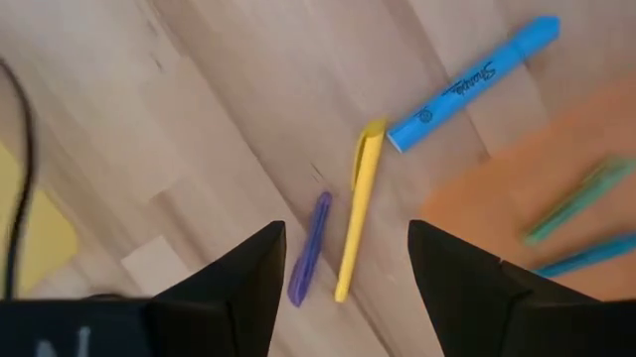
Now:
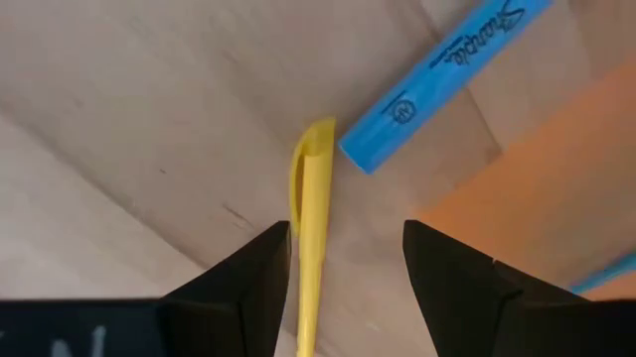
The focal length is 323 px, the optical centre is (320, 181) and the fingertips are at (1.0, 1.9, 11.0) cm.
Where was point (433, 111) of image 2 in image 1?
[444, 120]
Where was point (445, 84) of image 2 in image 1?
[450, 105]
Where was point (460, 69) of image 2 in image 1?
[459, 97]
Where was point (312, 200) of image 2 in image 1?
[366, 168]
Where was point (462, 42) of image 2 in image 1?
[461, 83]
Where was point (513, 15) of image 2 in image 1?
[490, 72]
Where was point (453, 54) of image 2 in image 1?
[456, 88]
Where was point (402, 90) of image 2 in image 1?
[427, 105]
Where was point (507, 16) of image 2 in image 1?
[486, 72]
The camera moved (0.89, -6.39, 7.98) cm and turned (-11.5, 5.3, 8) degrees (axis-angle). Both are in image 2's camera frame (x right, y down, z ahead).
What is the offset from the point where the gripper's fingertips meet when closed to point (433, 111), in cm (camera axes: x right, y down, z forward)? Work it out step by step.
Same point in image 1: (444, 120)
Lens distortion: small
Without the rotation = (444, 120) rotated by (11.5, -5.3, -8) degrees = (403, 37)
Disparity in y = 37 - 111 = -74 px
Pixels from centre = 37 - 181 = -144 px
Depth = (focal length · move down - pixels from centre · move ahead) / disparity = (323 · (-6.39) - (-144) · 7.98) / (-74) = (-2063.97 - (-1149.12)) / (-74) = -914.85 / (-74) = 12.4 cm
Right of the camera = (x - centre x) · depth / focal length = (433 - 320) · 12.4 / 323 = 4.3 cm
Down from the camera = (y - centre y) · depth / focal length = (111 - 181) · 12.4 / 323 = -2.7 cm
From the fingertips = (right, down, depth) - fingertips = (4.3, -2.7, 12.4) - (1.0, 1.9, 11.0) = (3.3, -4.6, 1.4) cm
Is that point where the fingertips would close? no
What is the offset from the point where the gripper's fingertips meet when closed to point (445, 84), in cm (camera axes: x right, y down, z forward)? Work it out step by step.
Same point in image 1: (450, 105)
Lens distortion: small
Without the rotation = (450, 105) rotated by (11.5, -5.3, -8) degrees = (408, 19)
Disparity in y = 19 - 84 = -65 px
Pixels from centre = 19 - 181 = -162 px
Depth = (focal length · move down - pixels from centre · move ahead) / disparity = (323 · (-6.39) - (-162) · 7.98) / (-65) = (-2063.97 - (-1292.76)) / (-65) = -771.21 / (-65) = 11.9 cm
Right of the camera = (x - centre x) · depth / focal length = (445 - 320) · 11.9 / 323 = 4.6 cm
Down from the camera = (y - centre y) · depth / focal length = (84 - 181) · 11.9 / 323 = -3.6 cm
From the fingertips = (right, down, depth) - fingertips = (4.6, -3.6, 11.9) - (1.0, 1.9, 11.0) = (3.6, -5.5, 0.9) cm
Is that point where the fingertips would close? no
